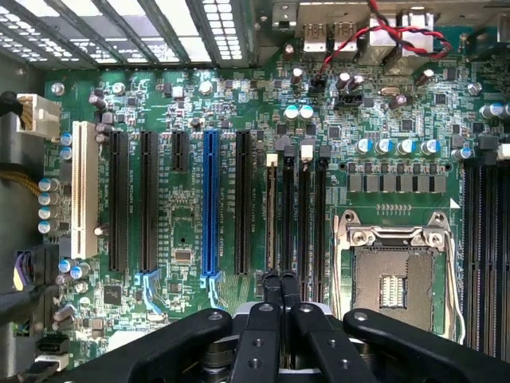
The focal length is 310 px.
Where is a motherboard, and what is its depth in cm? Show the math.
Pixel: (204, 179)
Opposite edges: (42, 210), (464, 184)
Size in the image = √((464 - 42)² + (210 - 184)²) = 423 px
Actual size ≈ 27.0 cm
Distance = focal length · actual size / size in the image = 310 · 27.0 / 423 = 19.8 cm
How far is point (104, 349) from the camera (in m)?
0.207
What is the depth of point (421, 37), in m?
0.168
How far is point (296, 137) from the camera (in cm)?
20.1
